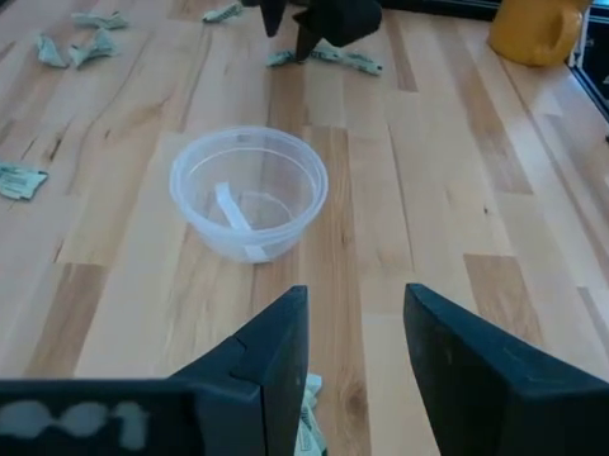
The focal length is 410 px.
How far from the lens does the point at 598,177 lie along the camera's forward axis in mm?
405

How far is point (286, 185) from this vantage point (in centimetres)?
35.2

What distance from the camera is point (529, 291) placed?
30.9 centimetres

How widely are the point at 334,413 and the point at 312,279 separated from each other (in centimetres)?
9.4

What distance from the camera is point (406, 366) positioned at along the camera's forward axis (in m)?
0.263

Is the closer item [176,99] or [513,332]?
[513,332]

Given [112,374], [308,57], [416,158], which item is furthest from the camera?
[308,57]

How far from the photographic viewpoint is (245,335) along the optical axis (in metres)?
0.076

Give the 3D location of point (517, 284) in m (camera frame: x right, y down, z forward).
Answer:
(0.166, 0.044, 0.312)

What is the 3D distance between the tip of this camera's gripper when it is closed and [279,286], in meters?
0.188

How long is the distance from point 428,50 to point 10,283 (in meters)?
0.517

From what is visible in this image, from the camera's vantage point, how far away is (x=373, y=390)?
9.93 inches

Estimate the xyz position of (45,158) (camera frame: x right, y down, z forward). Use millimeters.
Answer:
(-215, -57, 350)

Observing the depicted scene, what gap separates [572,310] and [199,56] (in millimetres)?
448

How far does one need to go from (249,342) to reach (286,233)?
0.615ft

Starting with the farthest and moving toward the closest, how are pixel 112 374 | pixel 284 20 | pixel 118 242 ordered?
pixel 284 20 → pixel 118 242 → pixel 112 374

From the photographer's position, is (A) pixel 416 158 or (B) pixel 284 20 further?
(B) pixel 284 20

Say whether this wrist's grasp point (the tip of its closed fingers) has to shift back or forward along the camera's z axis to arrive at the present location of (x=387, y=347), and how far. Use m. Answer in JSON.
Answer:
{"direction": "forward", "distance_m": 0.162}

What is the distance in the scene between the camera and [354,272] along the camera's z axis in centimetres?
30.6

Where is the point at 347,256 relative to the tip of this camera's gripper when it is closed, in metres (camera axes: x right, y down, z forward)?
(0.018, 0.002, 0.206)

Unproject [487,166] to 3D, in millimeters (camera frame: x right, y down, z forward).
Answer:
(182, -61, 398)

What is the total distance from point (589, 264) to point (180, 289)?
1.076 feet

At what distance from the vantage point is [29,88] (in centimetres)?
40.7

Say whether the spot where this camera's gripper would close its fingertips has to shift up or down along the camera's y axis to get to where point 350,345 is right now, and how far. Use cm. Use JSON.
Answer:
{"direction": "down", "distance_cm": 5.7}

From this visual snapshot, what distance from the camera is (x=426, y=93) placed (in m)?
0.470

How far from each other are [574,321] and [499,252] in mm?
74

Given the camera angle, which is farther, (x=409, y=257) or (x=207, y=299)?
(x=409, y=257)
